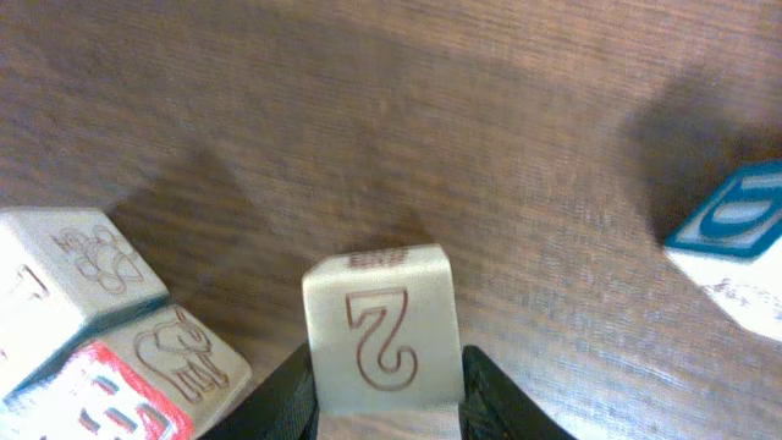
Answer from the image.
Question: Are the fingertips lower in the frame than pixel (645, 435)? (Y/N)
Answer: N

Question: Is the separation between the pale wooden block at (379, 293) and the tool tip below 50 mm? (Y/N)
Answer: Y

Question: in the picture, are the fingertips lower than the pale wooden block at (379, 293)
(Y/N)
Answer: Y

